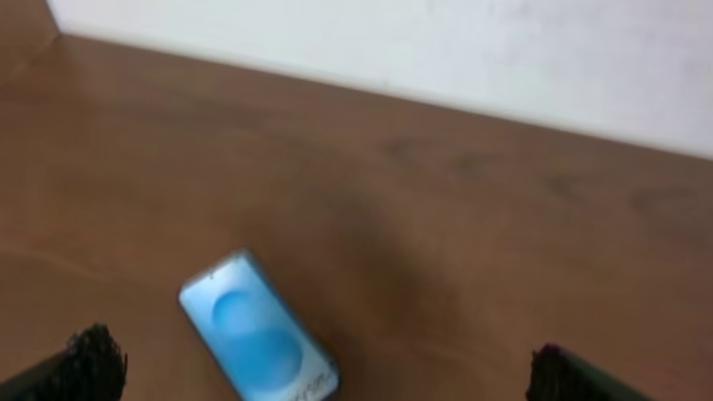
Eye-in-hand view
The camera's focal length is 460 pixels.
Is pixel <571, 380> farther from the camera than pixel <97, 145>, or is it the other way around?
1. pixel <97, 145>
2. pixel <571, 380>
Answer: 1
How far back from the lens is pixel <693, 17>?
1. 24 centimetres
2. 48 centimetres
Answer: 2
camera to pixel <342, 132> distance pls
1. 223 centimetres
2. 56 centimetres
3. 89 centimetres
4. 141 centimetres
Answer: 2
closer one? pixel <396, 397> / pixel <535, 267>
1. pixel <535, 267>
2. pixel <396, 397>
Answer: 2
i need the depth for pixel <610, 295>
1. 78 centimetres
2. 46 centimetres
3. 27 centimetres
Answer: 2
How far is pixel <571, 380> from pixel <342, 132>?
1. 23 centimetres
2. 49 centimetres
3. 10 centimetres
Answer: 2
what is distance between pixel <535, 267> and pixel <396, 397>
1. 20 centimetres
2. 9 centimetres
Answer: 1
